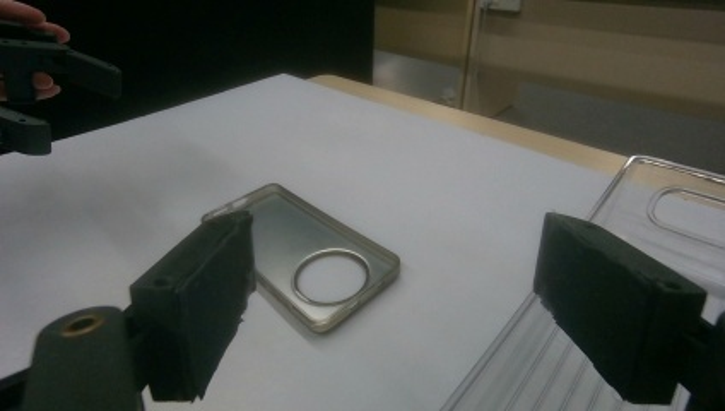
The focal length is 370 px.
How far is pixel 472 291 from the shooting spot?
25.0cm

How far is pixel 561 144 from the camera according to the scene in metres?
0.45

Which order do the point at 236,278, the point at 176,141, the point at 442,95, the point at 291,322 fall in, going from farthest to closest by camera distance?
the point at 442,95, the point at 176,141, the point at 291,322, the point at 236,278

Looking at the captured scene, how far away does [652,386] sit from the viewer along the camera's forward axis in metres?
0.07

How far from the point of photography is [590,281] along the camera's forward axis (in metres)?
0.08

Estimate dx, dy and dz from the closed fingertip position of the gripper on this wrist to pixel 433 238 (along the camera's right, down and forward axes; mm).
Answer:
(48, 17, 184)

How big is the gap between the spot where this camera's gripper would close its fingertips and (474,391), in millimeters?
131

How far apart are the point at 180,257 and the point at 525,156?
39.6 centimetres

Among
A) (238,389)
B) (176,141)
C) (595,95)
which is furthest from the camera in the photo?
(595,95)

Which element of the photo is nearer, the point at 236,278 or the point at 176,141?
the point at 236,278

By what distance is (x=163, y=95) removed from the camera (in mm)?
989

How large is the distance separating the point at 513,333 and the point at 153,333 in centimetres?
21.0

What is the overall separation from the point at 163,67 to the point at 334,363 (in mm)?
1017

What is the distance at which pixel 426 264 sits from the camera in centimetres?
27.3

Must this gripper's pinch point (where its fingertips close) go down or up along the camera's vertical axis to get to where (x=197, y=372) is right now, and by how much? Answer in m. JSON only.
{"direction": "down", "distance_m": 0.022}

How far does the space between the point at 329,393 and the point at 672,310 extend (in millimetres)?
172

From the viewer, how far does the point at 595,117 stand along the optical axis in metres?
2.04

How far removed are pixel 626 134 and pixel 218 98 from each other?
2.05 meters

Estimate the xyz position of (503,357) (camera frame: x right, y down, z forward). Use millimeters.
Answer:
(80, 85, 210)

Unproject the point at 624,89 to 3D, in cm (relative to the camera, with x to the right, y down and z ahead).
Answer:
(98.4, -44.0, 137.7)

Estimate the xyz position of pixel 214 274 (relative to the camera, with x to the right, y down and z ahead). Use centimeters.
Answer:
(-2.9, 1.3, 7.3)

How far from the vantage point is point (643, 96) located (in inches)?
53.18

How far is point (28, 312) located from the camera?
249 mm

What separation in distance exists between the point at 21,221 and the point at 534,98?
244.8cm

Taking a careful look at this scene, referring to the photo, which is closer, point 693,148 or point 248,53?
point 248,53

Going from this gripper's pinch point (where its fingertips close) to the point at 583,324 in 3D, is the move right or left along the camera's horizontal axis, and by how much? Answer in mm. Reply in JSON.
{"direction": "right", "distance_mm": 41}
